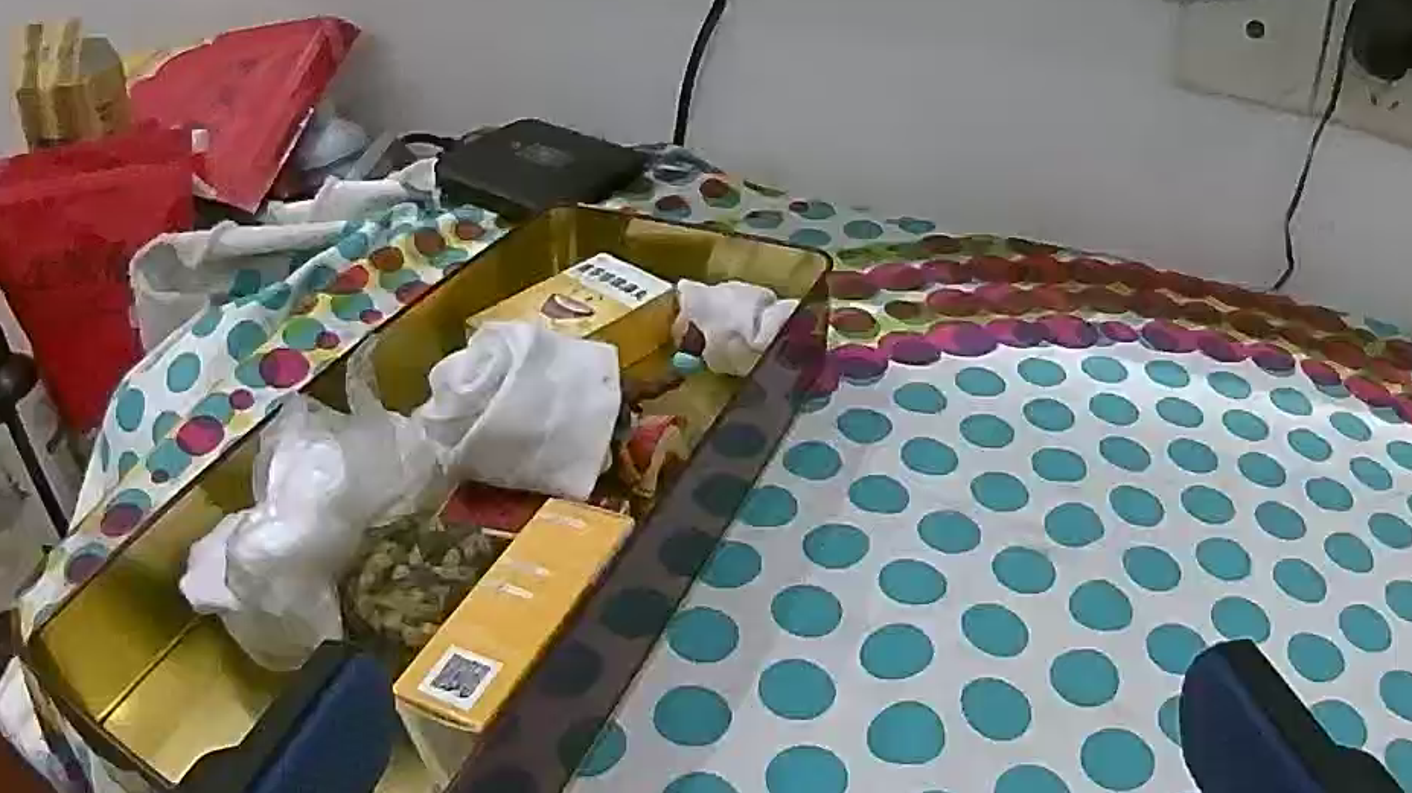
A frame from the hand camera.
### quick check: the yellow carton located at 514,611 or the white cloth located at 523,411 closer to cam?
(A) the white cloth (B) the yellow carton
(B) the yellow carton

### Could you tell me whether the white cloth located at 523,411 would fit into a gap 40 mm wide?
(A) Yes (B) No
(B) No

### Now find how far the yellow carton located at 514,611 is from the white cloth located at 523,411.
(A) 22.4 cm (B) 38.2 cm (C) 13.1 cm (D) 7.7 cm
(D) 7.7 cm

